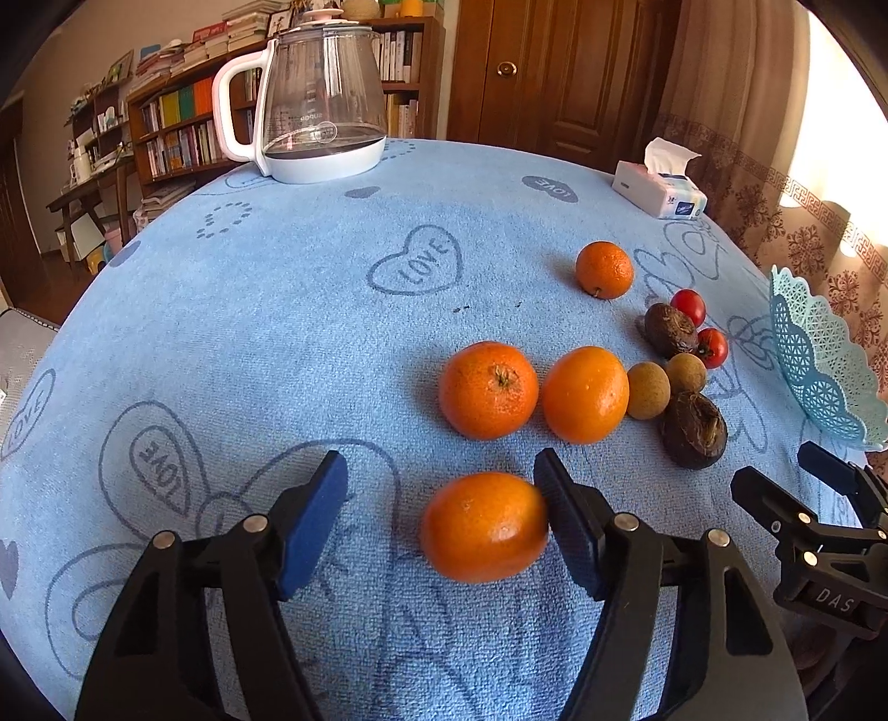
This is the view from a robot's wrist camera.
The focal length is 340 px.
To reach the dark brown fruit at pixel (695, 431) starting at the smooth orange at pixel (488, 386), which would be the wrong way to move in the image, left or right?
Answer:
left
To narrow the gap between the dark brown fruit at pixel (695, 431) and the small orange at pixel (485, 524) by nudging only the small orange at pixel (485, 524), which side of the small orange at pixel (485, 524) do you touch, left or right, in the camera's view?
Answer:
left
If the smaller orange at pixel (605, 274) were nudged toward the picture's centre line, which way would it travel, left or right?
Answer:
left
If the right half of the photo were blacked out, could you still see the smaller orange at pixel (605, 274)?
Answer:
no
